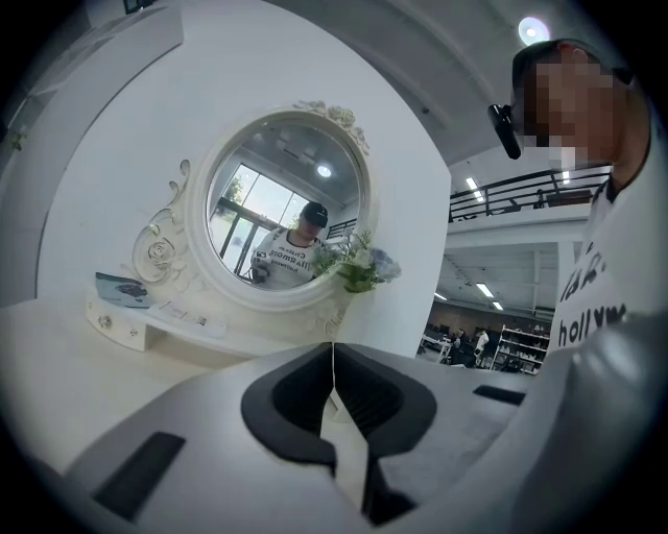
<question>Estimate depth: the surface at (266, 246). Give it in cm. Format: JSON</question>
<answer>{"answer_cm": 40.7}</answer>
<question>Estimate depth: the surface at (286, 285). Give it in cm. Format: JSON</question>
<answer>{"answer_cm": 42.0}</answer>
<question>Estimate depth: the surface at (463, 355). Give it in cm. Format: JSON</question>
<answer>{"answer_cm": 191.8}</answer>
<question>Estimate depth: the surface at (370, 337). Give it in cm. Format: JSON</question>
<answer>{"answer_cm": 56.8}</answer>
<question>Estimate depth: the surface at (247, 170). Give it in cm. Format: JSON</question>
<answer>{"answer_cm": 37.1}</answer>
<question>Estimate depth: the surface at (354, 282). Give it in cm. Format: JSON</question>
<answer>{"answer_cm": 39.2}</answer>
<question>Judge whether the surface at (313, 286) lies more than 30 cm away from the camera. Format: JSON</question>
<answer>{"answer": true}</answer>
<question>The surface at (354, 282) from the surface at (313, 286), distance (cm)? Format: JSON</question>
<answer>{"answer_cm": 11.4}</answer>
